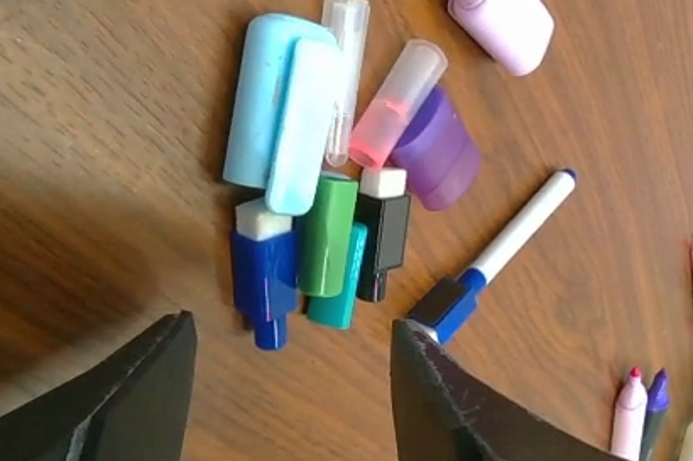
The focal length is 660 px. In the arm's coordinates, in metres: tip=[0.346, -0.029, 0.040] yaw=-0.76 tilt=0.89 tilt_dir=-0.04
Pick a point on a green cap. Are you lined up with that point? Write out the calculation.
Green cap: at (325, 245)
Going straight down, the gripper lands at: (214, 294)
Error right in the image: about 0.022 m
Error up in the image: about 0.014 m
Image right, in the arm's axes = (cos(yaw), sin(yaw)) = (cos(-0.76), sin(-0.76)) = (0.725, -0.689)
Image up, in the arm's axes = (-sin(yaw), cos(yaw)) = (0.689, 0.725)
Move = error right * image right + error up * image up = 0.022 * (0.725, -0.689) + 0.014 * (0.689, 0.725) = (0.026, -0.005) m
Target = tip + move = (0.346, -0.029) + (0.026, -0.005) = (0.372, -0.034) m
Length of the move = sqrt(0.026^2 + (-0.005)^2) = 0.026 m
Lined up (within 0.02 m)? 0.026 >= 0.02, so no
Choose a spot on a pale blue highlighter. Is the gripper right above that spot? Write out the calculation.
Pale blue highlighter: at (272, 34)
Going straight down, the gripper lands at: (214, 294)
Error right in the image: about 0.009 m
Error up in the image: about 0.065 m
Image right, in the arm's axes = (cos(yaw), sin(yaw)) = (cos(-0.76), sin(-0.76)) = (0.725, -0.689)
Image up, in the arm's axes = (-sin(yaw), cos(yaw)) = (0.689, 0.725)
Move = error right * image right + error up * image up = 0.009 * (0.725, -0.689) + 0.065 * (0.689, 0.725) = (0.051, 0.041) m
Target = tip + move = (0.346, -0.029) + (0.051, 0.041) = (0.397, 0.012) m
Length of the move = sqrt(0.051^2 + 0.041^2) = 0.065 m
Lined up (within 0.02 m)? 0.065 >= 0.02, so no
